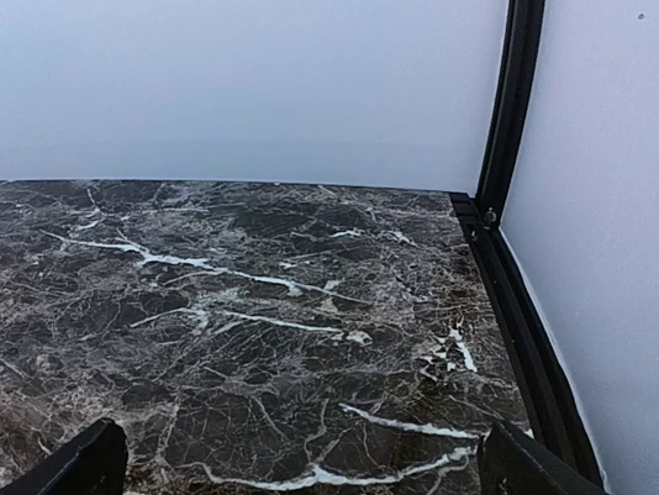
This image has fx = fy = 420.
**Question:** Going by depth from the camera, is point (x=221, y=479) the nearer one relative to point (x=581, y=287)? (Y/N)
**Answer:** Y

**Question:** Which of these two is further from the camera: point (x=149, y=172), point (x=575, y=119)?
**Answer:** Ranking point (x=149, y=172) and point (x=575, y=119) by depth, the farther comes out as point (x=149, y=172).

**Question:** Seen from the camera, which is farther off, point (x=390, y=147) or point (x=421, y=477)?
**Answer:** Comparing how far point (x=390, y=147) and point (x=421, y=477) are from the camera, the farther is point (x=390, y=147).

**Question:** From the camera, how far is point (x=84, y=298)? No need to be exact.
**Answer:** The camera depth at point (x=84, y=298) is 29 cm.

